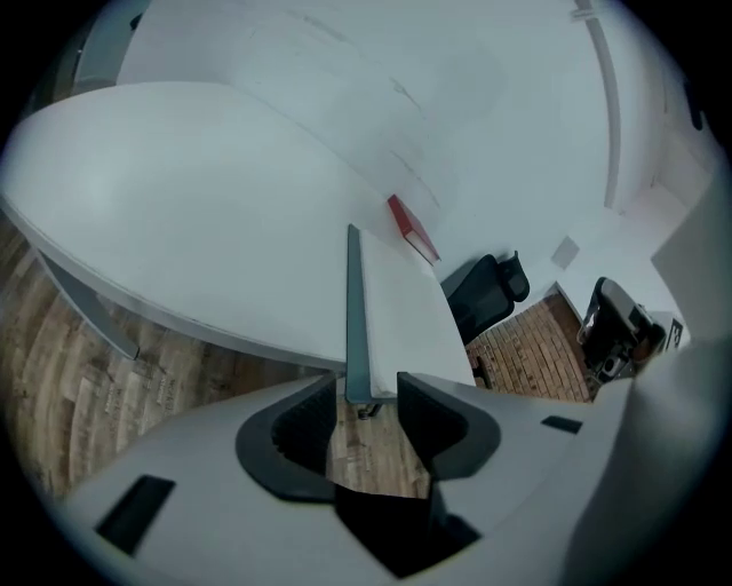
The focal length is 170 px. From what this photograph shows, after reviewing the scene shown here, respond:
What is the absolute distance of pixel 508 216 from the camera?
0.65 meters

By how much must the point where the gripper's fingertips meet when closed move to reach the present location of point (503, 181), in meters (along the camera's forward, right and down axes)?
(0.413, 0.563, -0.521)

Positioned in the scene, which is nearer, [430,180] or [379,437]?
[430,180]

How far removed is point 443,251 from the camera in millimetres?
810

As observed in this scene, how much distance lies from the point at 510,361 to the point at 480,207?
1184mm

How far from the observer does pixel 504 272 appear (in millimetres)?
829

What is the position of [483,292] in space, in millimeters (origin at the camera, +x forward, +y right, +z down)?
(894, 687, -11)

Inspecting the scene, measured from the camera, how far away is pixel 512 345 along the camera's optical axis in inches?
43.10

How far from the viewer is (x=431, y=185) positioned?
55.7 centimetres

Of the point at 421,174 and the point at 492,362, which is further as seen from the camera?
the point at 492,362

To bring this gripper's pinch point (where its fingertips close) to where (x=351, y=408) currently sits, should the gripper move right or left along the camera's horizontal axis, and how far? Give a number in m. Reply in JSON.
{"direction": "left", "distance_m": 0.085}

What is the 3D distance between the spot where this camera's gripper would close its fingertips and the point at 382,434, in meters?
1.12

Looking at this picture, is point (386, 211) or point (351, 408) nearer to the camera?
point (386, 211)

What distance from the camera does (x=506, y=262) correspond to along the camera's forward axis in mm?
769

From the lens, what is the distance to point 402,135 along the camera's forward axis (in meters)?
0.42

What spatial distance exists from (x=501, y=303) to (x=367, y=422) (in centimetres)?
110.1

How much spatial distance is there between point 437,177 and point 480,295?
706 mm

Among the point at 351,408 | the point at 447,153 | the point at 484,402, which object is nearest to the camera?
the point at 484,402

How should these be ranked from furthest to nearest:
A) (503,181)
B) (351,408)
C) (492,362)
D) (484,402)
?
(492,362) > (351,408) > (503,181) > (484,402)

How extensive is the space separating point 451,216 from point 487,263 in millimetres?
362

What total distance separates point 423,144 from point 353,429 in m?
1.29

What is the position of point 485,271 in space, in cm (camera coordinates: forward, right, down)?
(82.8, 65.5, -12.3)

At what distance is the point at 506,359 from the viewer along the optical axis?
109.3cm

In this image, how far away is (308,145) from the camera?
13.01 inches

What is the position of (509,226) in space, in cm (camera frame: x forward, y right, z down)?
(69.6, 73.4, -34.9)

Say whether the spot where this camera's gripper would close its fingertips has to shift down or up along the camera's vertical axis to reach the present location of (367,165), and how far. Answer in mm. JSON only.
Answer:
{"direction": "up", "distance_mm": 482}

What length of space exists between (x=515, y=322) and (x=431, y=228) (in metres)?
1.15
